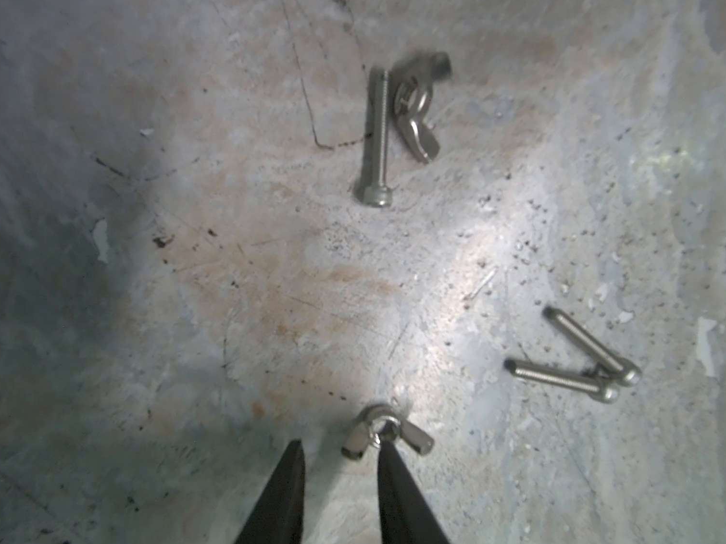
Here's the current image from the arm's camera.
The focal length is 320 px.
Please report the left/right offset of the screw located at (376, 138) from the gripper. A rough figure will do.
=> Right by 1 cm.
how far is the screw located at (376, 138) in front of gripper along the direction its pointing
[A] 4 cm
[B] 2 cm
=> A
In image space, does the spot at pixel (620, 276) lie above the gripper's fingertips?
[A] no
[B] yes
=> B
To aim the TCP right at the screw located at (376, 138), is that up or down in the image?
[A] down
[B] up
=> B
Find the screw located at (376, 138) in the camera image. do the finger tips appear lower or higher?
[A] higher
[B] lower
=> B
